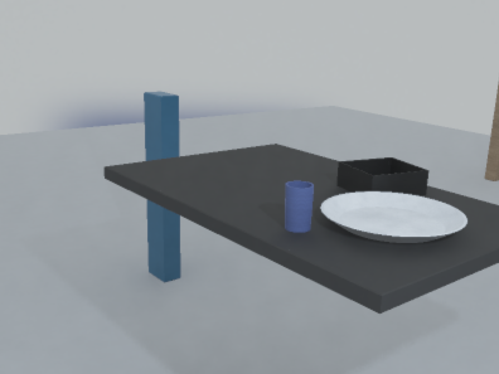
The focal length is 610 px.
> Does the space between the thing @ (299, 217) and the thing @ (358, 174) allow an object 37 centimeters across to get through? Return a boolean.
False
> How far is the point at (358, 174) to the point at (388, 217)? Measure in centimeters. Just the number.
16
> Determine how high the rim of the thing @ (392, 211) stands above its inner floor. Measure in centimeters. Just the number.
2
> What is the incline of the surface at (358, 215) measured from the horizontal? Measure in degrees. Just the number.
0
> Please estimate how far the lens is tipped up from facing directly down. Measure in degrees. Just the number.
74
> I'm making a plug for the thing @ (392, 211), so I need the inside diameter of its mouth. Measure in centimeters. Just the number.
25
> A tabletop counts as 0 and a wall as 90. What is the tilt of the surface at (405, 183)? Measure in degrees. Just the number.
90
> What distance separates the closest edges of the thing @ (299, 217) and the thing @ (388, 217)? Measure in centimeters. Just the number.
2
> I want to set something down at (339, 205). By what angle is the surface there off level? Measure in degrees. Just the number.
33
